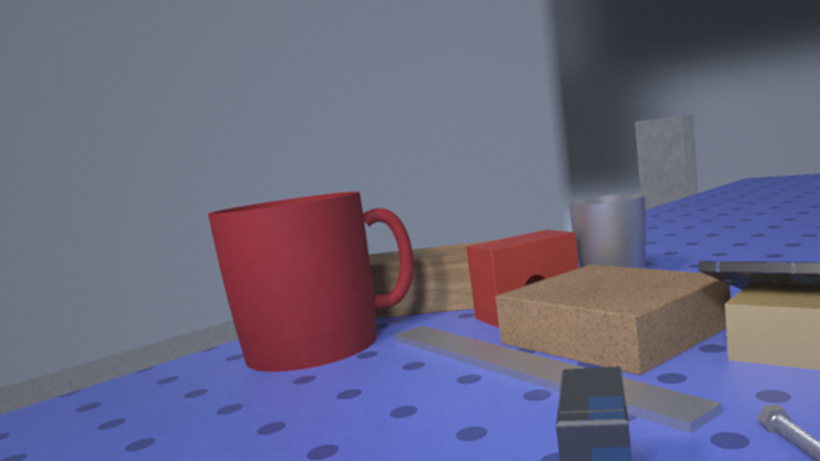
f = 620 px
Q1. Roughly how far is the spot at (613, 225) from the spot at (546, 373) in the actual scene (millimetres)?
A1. About 153 mm.

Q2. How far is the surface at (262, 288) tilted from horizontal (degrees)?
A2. About 88°.

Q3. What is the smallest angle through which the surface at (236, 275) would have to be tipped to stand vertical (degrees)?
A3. About 2°.

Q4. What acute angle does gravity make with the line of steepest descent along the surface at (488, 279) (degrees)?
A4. About 0°.

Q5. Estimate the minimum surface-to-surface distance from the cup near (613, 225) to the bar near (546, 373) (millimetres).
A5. About 111 mm.

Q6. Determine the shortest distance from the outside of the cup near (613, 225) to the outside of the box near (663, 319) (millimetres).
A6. About 8 mm.

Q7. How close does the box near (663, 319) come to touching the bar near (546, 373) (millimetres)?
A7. About 11 mm.

